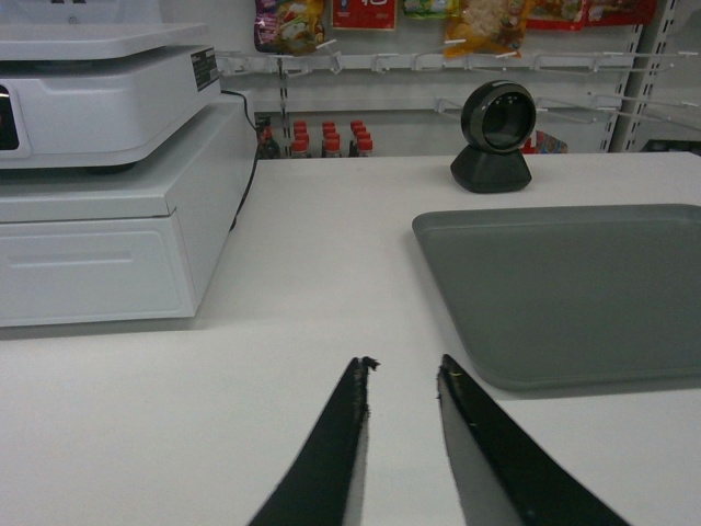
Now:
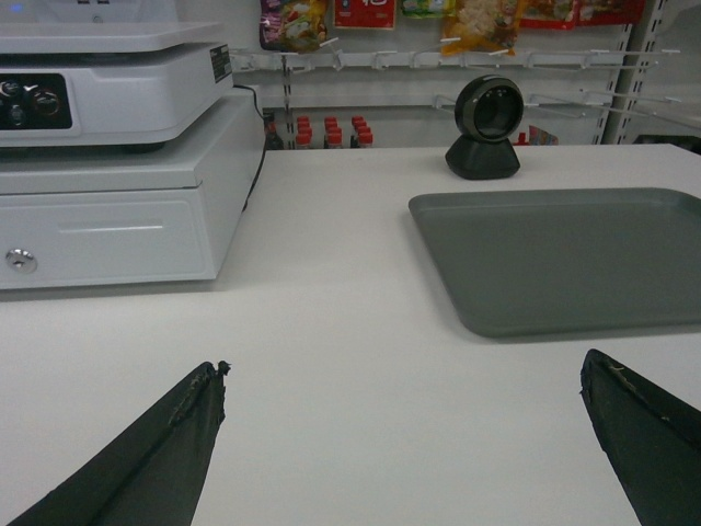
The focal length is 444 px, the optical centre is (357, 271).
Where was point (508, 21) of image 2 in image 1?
[514, 21]
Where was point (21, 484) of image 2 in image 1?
out of view
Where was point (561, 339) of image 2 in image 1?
[592, 392]
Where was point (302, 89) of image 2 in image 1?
[299, 92]
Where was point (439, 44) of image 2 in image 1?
[442, 46]
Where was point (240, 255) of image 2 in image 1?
[225, 284]
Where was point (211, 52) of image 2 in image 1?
[193, 56]
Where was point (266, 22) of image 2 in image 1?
[261, 23]
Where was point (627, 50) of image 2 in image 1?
[637, 52]
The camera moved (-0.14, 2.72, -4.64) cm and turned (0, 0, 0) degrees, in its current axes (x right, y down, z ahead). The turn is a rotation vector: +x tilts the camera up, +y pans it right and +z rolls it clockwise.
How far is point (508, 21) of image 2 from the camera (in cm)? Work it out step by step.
Match in image 1: (514, 21)
Lens distortion: small
With the camera's turn undone = (514, 21) rotated by (0, 0, 0) degrees = (514, 21)
Parallax in x = 514 − 508 = 6 px, too small to triangulate
Depth ≈ 107.4 cm
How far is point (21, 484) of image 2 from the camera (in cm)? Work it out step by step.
Match in image 1: out of view, so can't triangulate
Depth ≈ 22.4 cm
